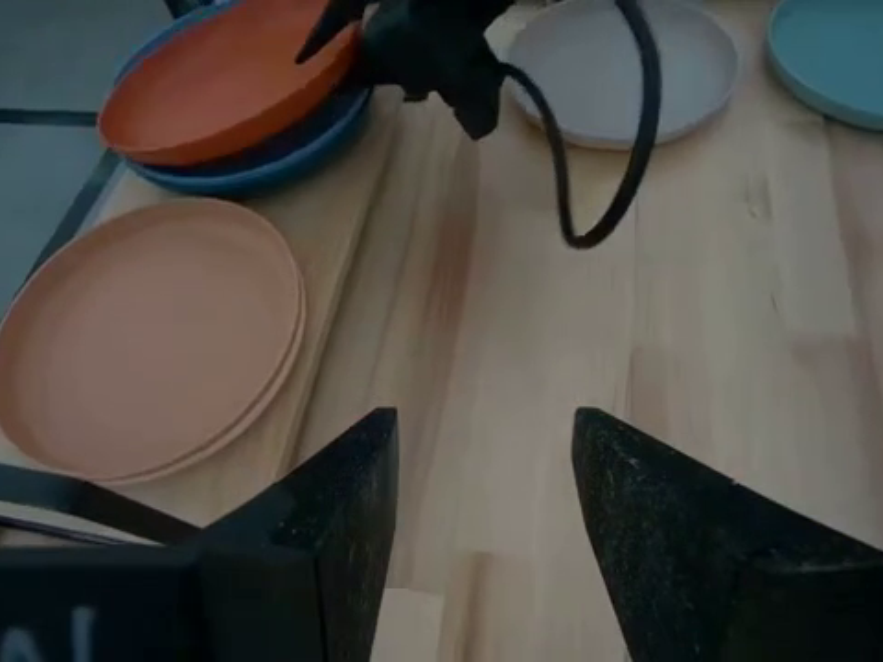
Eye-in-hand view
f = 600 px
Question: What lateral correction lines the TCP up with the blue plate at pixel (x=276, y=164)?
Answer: 11.9 cm to the left.

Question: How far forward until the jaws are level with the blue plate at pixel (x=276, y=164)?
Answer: 30.5 cm.

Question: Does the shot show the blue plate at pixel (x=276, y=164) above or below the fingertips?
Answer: Above.

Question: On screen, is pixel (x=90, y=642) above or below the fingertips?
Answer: Below.

